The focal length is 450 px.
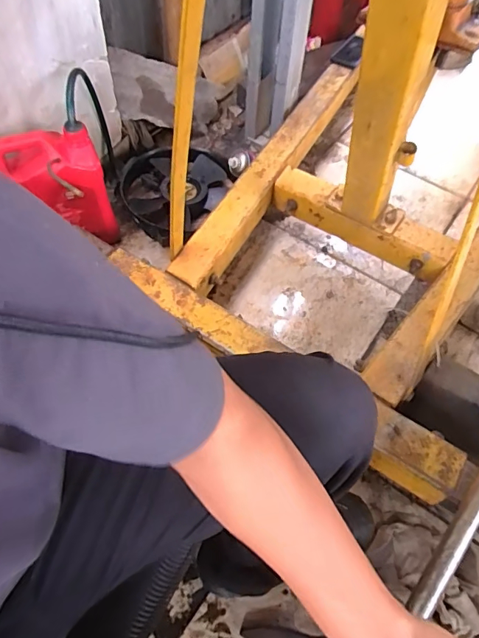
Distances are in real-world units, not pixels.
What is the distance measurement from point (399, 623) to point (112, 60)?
1.168m

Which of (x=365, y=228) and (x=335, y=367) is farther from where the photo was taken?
(x=365, y=228)

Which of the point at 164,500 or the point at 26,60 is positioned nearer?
the point at 164,500

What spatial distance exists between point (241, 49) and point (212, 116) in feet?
0.991

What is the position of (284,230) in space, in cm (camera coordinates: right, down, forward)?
(11.0, -21.8, 111.5)

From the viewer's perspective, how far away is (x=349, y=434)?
1.283ft

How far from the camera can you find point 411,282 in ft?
3.446

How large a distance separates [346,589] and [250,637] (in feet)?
1.496

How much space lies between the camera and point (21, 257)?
17.1cm

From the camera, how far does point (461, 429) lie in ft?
2.325

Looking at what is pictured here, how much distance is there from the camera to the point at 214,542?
635mm

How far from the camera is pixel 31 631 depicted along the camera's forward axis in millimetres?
350

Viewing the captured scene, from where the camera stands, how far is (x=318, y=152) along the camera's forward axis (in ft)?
4.179

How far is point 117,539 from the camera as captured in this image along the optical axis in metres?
0.374

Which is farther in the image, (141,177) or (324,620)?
(141,177)

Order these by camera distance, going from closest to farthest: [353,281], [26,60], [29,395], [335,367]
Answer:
1. [29,395]
2. [335,367]
3. [26,60]
4. [353,281]

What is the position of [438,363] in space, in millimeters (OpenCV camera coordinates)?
(336, 75, 761)

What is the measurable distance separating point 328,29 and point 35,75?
1.023m

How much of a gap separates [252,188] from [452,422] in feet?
1.931

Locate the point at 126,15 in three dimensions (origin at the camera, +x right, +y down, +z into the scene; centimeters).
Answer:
(-26.9, -72.3, 107.2)

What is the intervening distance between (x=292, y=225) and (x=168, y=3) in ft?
1.985

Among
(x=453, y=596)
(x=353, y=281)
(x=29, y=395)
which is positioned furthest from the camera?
(x=353, y=281)

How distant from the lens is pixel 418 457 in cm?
66.5
